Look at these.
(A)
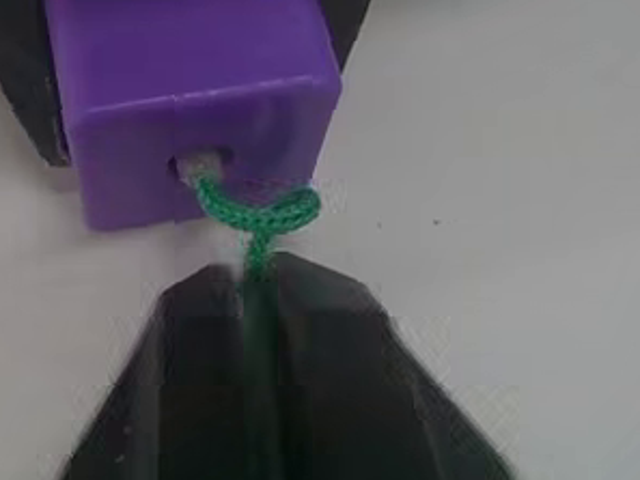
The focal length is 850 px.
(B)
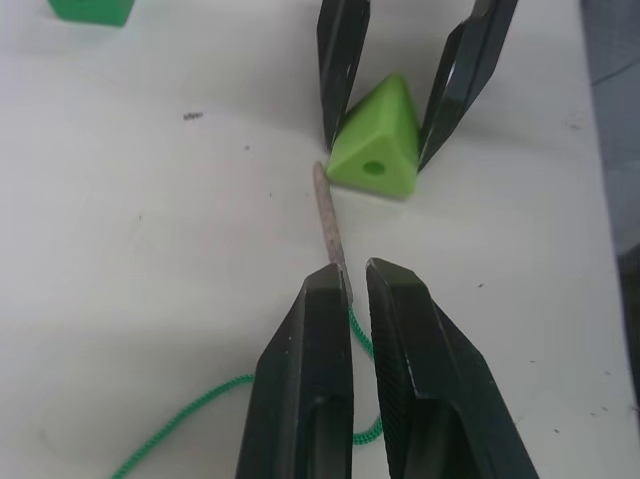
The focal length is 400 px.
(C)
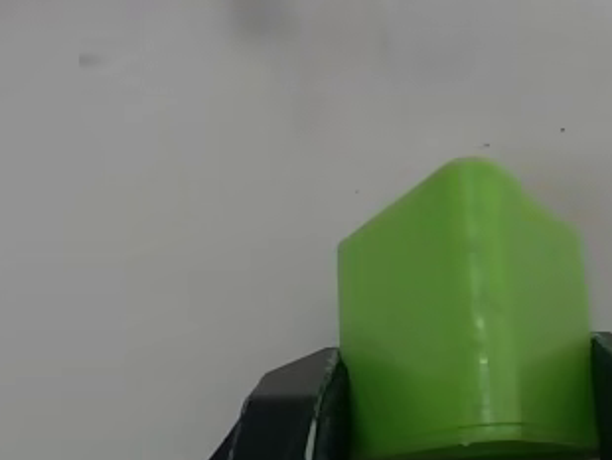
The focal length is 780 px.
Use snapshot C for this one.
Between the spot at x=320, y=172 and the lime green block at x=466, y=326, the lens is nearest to the lime green block at x=466, y=326.
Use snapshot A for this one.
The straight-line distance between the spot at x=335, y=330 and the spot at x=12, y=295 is 4.4 centimetres.
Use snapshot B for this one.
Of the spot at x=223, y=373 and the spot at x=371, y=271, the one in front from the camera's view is the spot at x=371, y=271.
